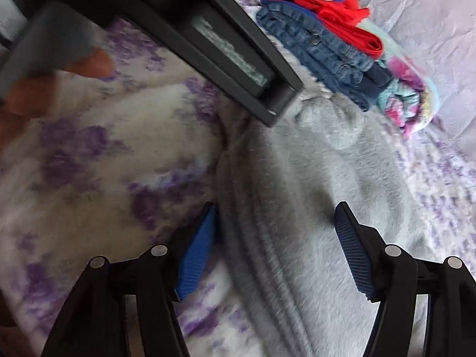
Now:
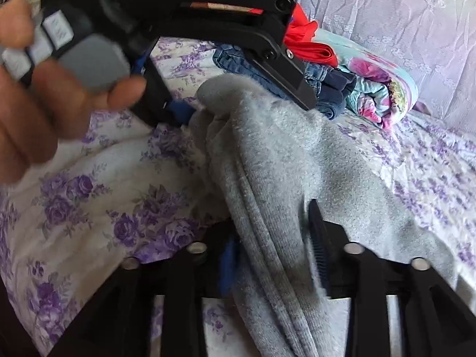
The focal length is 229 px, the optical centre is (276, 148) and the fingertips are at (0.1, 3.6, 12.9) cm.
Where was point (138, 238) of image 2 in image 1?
[160, 220]
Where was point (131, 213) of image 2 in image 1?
[155, 186]
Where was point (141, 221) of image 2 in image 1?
[166, 198]
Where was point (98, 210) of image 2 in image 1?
[113, 176]
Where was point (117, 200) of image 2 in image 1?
[138, 165]
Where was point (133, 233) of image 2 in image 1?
[155, 212]
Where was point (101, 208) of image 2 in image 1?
[116, 174]
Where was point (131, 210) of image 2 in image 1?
[155, 182]
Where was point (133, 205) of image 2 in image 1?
[158, 175]
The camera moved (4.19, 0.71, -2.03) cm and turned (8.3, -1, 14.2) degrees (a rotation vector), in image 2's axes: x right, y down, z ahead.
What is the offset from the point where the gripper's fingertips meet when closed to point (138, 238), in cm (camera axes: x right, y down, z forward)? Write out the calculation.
Same point in image 1: (160, 220)
Lens distortion: too large to triangulate
Estimated depth ≈ 11.4 cm
Right of the camera ≈ -8.5 cm
Down from the camera ≈ 5.5 cm
Offset = (right, down, depth) - fingertips = (-8.5, 5.5, 11.4) - (0.1, 3.6, 12.9) = (-8.6, 1.9, -1.5) cm
Would closing now pinch that exact spot? no
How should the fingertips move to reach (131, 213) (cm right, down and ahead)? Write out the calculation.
Same point in image 1: (155, 186)
Lens distortion: too large to triangulate
Estimated depth ≈ 12.2 cm
Right of the camera ≈ -9.4 cm
Down from the camera ≈ 4.2 cm
Offset = (right, down, depth) - fingertips = (-9.4, 4.2, 12.2) - (0.1, 3.6, 12.9) = (-9.5, 0.6, -0.7) cm
Would closing now pinch that exact spot? no
